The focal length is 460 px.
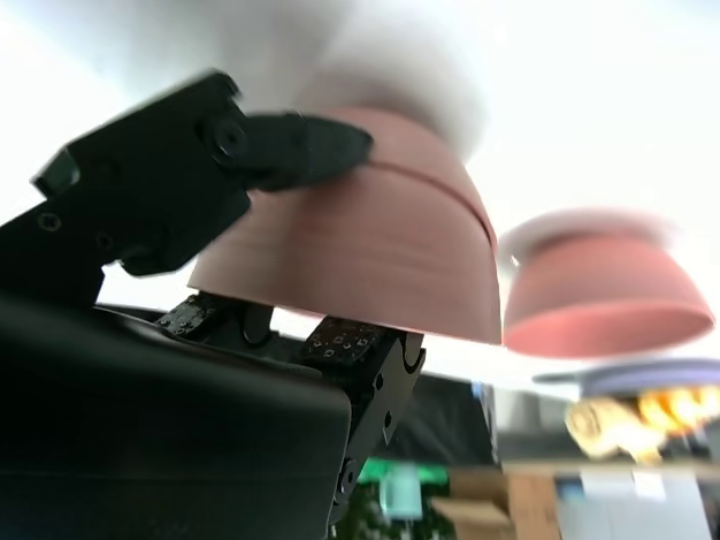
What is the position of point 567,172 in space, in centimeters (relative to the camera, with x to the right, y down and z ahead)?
(11.0, -5.2, 23.9)

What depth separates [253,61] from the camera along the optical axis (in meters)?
0.186

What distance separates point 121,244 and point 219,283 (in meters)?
0.054

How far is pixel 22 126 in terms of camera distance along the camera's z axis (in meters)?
0.230

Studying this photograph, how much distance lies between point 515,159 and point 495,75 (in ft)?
0.189

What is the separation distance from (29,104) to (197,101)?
190 millimetres

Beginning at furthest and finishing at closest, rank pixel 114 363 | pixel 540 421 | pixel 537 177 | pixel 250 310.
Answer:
pixel 540 421, pixel 537 177, pixel 250 310, pixel 114 363

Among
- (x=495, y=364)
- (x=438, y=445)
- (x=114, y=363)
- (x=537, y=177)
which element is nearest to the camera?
(x=114, y=363)

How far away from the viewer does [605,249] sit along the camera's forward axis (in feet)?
0.900

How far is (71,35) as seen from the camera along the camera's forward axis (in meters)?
0.179

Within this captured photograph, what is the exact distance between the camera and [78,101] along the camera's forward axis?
0.212 meters

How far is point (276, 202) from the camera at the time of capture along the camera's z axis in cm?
13.2

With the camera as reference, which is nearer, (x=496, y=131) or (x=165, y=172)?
(x=165, y=172)

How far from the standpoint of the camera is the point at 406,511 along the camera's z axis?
84.5cm

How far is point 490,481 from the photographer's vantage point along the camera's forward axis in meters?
1.516

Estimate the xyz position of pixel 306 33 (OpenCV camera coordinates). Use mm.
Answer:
(-20, -90, 173)

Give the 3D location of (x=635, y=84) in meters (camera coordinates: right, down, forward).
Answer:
(0.113, -0.076, 0.184)

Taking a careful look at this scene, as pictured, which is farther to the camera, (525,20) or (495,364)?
(495,364)

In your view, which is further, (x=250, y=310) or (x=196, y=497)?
(x=250, y=310)

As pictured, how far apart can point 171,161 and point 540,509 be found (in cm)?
163.5

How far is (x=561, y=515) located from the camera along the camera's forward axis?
4.628ft

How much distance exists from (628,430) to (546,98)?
0.445 metres

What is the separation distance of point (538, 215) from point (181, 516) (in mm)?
264
